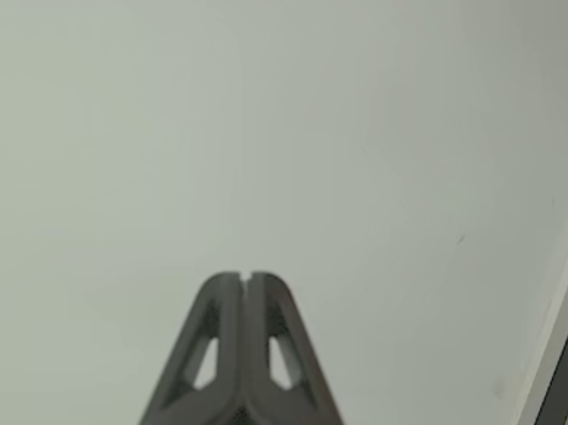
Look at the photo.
Find the distance between pixel 96,214 and the camera. Tell me briefly.
Answer:
Around 704 mm.
Camera-wise, pixel 52,104 or pixel 436,323, which is closer? Tell me briefly.
Answer:
Should be pixel 52,104.
Now find how far pixel 410,378 is from pixel 99,205. Answer in a sentence.
Answer:
It's about 413 mm.
